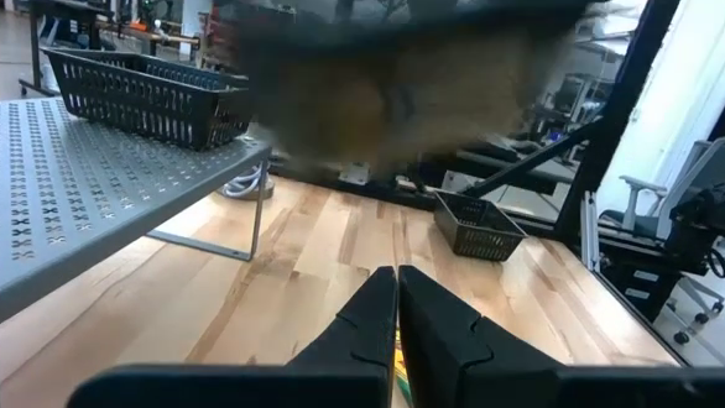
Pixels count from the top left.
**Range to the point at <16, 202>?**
Close to 20.2 centimetres.

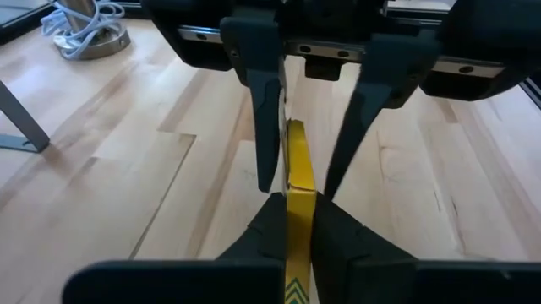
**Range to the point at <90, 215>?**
Close to 20.8 centimetres.

